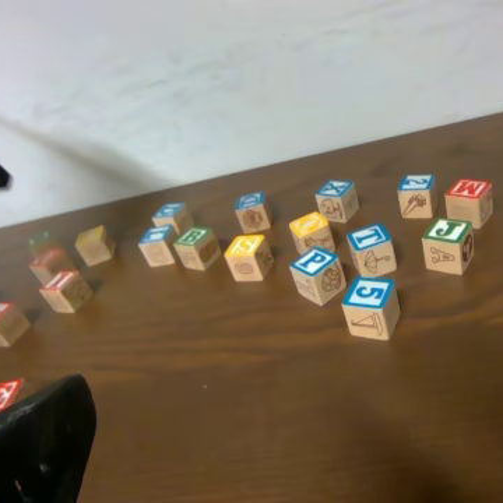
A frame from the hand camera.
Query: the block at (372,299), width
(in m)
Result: Close to 0.038 m.
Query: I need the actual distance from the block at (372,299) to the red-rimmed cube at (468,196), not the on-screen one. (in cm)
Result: 13.9 cm
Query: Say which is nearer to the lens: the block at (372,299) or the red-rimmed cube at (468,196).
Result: The block, I think.
